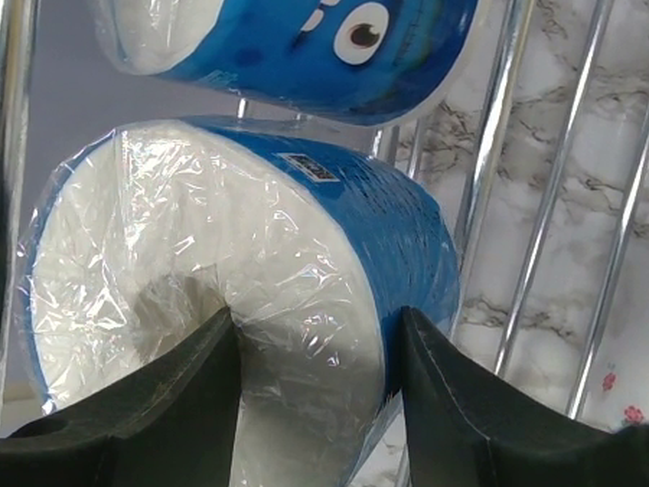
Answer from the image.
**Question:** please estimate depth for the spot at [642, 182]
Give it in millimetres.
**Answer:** about 344 millimetres

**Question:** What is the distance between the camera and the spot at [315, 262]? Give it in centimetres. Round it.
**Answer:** about 13 centimetres

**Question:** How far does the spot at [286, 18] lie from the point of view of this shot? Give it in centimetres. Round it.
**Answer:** about 16 centimetres

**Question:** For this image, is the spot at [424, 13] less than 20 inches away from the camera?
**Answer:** yes

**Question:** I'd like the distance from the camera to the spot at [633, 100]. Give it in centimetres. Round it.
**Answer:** about 35 centimetres

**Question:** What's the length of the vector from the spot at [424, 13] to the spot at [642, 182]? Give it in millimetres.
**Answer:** about 229 millimetres

